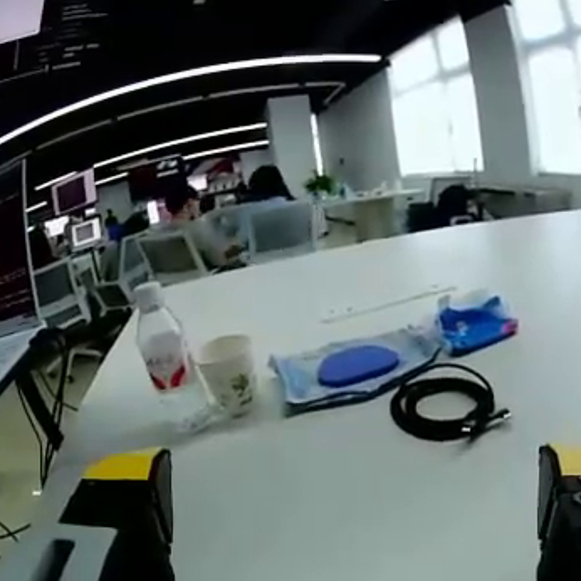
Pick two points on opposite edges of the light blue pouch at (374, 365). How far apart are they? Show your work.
True size ≈ 20.7 cm
Endpoints: (282, 387), (440, 350)
Apparent size = √((440 - 282)² + (387 - 350)²) = 162 px
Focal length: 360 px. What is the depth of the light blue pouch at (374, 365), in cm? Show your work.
Depth = focal length · true size / apparent size = 360 · 20.7 / 162 = 46.0 cm
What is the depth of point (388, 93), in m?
4.354
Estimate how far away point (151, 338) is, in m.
0.336
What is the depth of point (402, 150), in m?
4.509
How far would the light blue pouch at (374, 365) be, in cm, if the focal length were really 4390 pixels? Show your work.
Depth = focal length · true size / apparent size = 4390 · 20.7 / 162 = 560.9 cm
